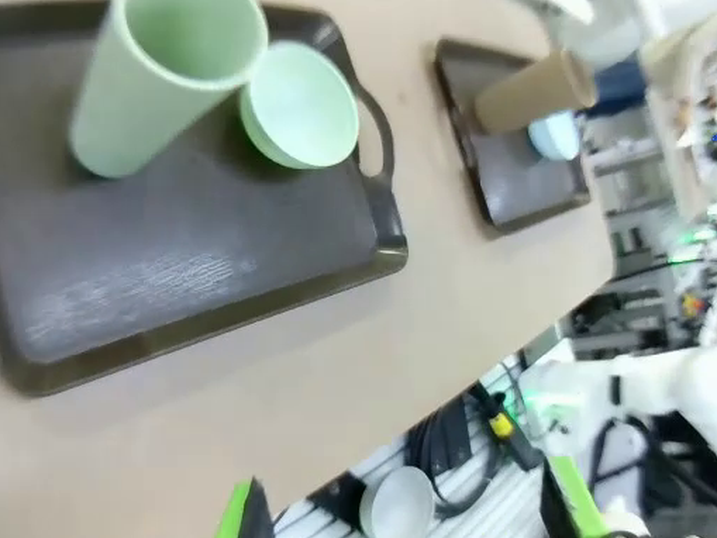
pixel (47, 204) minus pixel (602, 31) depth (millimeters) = -3153
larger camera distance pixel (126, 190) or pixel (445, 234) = pixel (445, 234)
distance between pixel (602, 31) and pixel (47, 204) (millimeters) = 4244
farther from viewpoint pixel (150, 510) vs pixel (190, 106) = pixel (150, 510)
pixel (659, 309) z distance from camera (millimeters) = 2390
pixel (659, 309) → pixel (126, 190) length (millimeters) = 2712
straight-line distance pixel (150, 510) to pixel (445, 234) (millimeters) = 440
